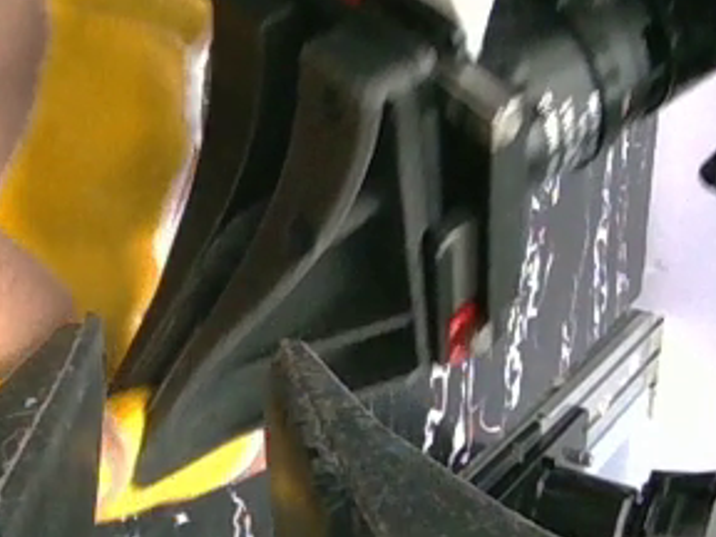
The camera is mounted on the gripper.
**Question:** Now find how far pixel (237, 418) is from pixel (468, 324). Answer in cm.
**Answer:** 6.2 cm

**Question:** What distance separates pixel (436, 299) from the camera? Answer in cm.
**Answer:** 25.9 cm

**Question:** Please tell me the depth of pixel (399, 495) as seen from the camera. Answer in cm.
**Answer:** 8.9 cm

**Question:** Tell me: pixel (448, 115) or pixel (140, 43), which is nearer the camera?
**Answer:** Pixel (448, 115)

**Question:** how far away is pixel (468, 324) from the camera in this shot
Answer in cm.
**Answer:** 27.3 cm

